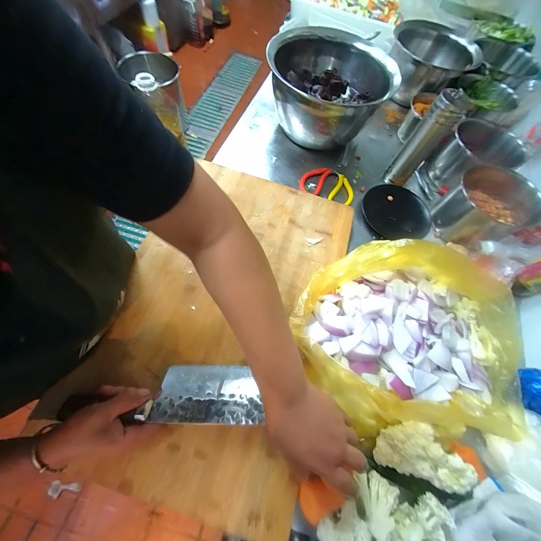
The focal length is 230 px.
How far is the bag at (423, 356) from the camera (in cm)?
35.3
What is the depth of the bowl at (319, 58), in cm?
60.5
